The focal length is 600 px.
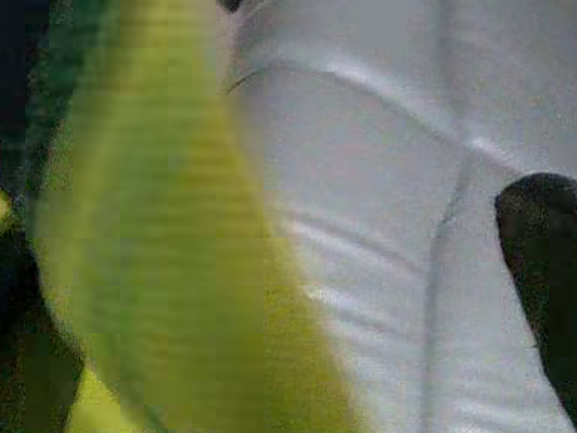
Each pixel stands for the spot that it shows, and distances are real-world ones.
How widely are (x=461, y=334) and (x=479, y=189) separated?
16.2cm

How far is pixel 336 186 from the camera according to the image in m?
0.532

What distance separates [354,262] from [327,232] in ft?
0.109

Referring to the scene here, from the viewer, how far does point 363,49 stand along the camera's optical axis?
60.7 centimetres

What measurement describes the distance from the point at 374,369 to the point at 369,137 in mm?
212

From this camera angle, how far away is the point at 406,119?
609mm

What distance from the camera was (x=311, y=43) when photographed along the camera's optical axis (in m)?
0.588

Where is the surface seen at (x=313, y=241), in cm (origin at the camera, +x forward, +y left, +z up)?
(50.2, -1.9, -2.0)

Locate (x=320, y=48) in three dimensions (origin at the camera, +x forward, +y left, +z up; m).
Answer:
(0.588, -0.031, 0.167)

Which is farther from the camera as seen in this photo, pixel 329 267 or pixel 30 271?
pixel 329 267

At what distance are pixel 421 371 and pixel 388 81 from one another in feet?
0.920

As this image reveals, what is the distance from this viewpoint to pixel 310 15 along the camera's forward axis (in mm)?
603

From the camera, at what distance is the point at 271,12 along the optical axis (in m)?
0.621

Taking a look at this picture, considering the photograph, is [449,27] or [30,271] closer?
[30,271]

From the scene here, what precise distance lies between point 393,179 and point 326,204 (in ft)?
0.283

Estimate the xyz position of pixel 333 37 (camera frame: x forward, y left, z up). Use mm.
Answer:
(597, -45, 180)

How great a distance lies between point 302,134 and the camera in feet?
1.775

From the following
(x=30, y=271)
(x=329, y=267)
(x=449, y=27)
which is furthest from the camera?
(x=449, y=27)

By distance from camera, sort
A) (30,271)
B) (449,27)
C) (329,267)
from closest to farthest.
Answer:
1. (30,271)
2. (329,267)
3. (449,27)

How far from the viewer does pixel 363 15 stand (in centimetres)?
62.5

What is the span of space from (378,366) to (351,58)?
0.295 m

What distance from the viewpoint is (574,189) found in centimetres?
8.9
